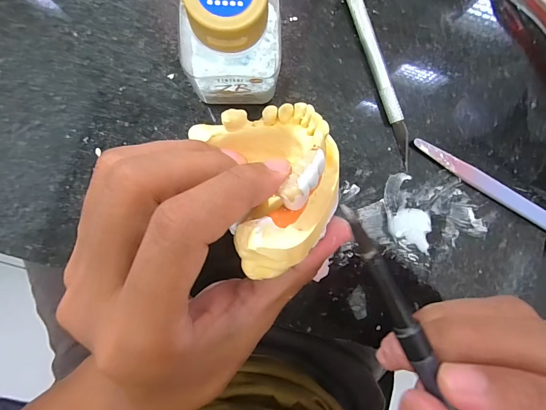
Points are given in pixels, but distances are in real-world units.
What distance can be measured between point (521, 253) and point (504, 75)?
4.06 inches

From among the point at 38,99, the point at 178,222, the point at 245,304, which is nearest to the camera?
the point at 178,222

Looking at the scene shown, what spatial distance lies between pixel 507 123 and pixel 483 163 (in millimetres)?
28

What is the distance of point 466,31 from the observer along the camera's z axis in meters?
0.18

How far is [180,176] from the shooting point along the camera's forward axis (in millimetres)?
107

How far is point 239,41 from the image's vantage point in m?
0.12

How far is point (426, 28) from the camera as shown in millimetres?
183

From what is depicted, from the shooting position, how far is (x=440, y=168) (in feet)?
0.61

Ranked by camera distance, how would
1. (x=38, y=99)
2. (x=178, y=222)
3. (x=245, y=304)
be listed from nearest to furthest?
1. (x=178, y=222)
2. (x=245, y=304)
3. (x=38, y=99)

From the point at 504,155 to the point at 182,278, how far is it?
189mm

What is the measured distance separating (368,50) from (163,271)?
15.5cm

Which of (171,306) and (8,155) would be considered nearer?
(171,306)

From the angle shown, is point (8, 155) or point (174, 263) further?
point (8, 155)

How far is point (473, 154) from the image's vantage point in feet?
0.61

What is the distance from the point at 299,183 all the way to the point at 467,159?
12.6 cm

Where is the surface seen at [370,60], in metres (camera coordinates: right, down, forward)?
(0.054, -0.080, 0.178)

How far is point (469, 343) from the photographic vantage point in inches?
4.15

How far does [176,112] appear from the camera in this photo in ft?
0.59

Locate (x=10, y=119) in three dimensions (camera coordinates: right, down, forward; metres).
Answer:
(-0.133, -0.044, 0.173)

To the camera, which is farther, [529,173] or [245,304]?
[529,173]

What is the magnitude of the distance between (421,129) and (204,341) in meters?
0.15

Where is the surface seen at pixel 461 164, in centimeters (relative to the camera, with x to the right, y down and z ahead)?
(10.5, -2.3, 18.3)

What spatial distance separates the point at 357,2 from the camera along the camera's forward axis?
17.4 cm
